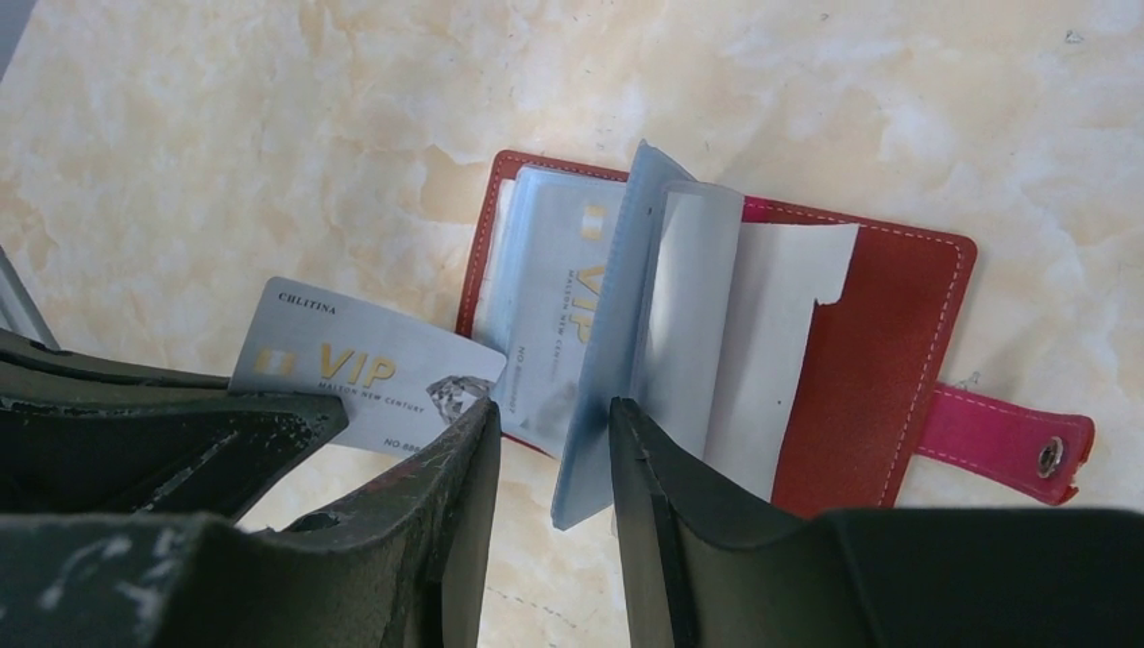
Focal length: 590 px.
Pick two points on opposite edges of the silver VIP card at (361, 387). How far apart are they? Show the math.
Actual size: about 5.2 cm
Opposite edges: (341, 443), (390, 310)
Size in the image = sqrt((390 - 341)^2 + (443 - 310)^2) = 142 px
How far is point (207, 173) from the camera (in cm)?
29.4
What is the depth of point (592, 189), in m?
0.20
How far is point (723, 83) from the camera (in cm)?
19.2
